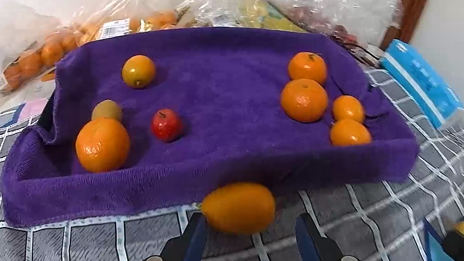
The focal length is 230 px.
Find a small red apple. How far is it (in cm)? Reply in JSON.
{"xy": [166, 124], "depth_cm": 15.3}
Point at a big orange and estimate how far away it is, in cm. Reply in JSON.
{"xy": [103, 140], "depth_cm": 12.1}
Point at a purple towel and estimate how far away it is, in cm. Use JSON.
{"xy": [223, 79], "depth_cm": 22.3}
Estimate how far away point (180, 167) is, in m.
0.115
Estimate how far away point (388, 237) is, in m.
0.143
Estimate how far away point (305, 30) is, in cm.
29.7
